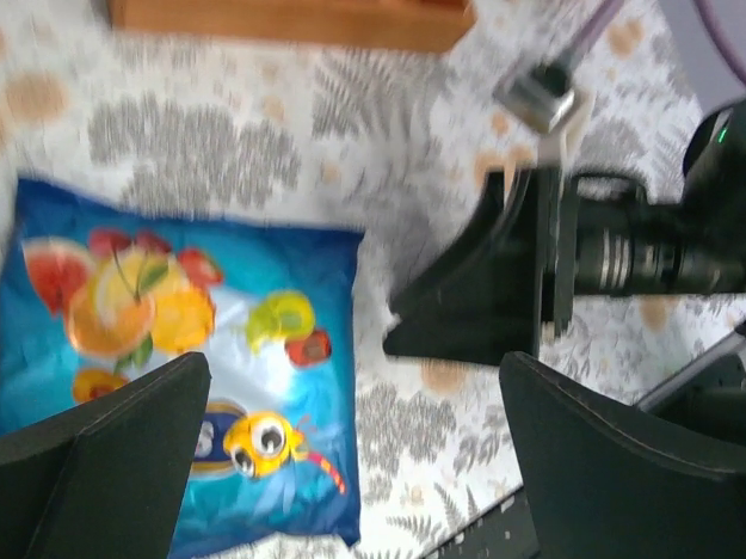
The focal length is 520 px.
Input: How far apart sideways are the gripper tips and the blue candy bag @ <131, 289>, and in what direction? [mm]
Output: left by 116
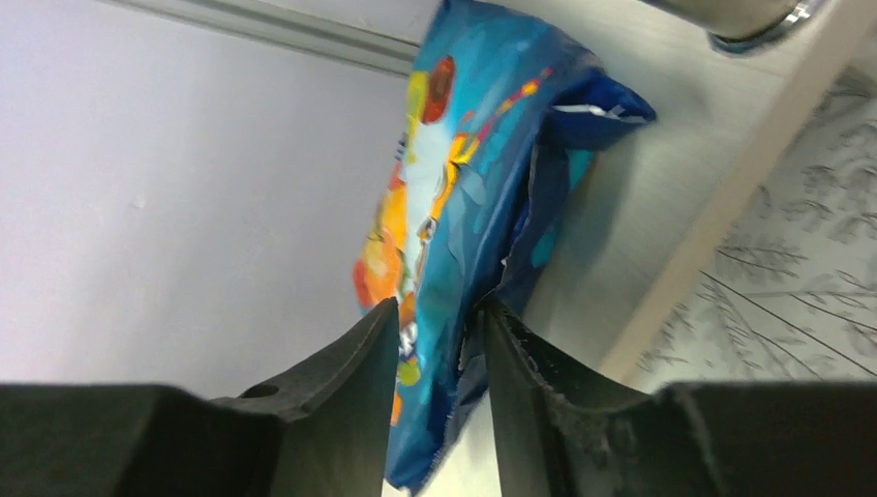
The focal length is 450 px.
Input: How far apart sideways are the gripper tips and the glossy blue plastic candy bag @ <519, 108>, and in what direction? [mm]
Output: right by 22
